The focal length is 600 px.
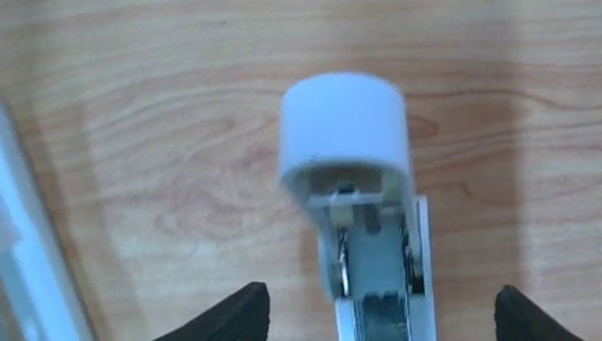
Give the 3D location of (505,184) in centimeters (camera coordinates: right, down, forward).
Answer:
(5.6, 0.4, 15.8)

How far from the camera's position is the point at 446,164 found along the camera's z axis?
160 mm

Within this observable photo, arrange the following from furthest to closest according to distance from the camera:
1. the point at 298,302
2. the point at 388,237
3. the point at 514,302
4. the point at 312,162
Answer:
the point at 298,302 > the point at 388,237 > the point at 514,302 > the point at 312,162

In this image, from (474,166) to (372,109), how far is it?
72mm

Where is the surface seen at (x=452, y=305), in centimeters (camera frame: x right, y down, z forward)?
(4.4, 3.9, 16.6)

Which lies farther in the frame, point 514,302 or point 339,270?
point 339,270

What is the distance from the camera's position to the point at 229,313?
0.397 ft

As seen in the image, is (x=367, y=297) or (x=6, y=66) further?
(x=6, y=66)

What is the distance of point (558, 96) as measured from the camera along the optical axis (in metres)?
0.151

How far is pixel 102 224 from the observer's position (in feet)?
0.596

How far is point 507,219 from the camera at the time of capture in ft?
0.522

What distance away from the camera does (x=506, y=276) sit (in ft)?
0.531

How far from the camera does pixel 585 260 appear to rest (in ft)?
0.514

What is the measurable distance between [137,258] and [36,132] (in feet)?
0.142

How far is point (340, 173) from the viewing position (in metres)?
0.098

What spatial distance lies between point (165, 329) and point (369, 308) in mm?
65

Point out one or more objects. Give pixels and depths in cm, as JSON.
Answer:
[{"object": "stapler", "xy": [14, 263], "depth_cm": 17.1}]

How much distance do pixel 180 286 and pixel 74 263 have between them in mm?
31
